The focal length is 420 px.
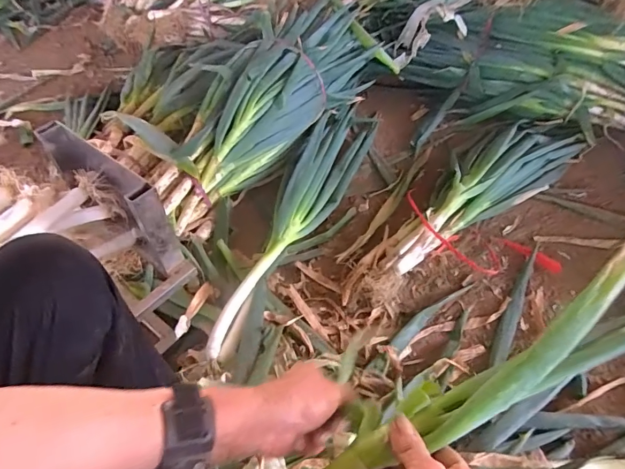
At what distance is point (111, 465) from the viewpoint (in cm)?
27.5

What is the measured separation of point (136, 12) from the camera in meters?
1.499

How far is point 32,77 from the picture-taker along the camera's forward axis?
148.0 cm

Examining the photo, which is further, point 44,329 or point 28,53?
point 28,53

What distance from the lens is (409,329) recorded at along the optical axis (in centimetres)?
82.9

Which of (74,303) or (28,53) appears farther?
(28,53)

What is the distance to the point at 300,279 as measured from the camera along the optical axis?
3.029ft

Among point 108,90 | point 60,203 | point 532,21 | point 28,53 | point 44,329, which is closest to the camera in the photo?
point 44,329

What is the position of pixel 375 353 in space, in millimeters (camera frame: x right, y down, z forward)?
(118, 221, 778)

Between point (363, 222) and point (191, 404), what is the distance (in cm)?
75.1

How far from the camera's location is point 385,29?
128.9cm

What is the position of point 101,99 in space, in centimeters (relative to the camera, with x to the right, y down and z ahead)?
(-66.5, -42.6, 131.8)

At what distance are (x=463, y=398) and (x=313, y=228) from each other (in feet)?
2.198

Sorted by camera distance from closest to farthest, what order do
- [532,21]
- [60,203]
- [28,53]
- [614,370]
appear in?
[60,203] → [614,370] → [532,21] → [28,53]

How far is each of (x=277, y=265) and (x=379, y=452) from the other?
0.607 metres

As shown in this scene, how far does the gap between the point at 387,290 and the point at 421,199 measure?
0.300 m

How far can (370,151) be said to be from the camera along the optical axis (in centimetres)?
117.3

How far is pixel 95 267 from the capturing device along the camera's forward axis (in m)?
0.439

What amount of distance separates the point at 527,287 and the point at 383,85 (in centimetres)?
75.5

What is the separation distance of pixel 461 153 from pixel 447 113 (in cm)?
18.6

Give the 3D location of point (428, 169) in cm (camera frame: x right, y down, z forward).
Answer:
(30.9, -17.2, 111.8)

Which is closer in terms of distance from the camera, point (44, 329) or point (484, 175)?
point (44, 329)

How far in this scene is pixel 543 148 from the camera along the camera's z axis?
1117mm
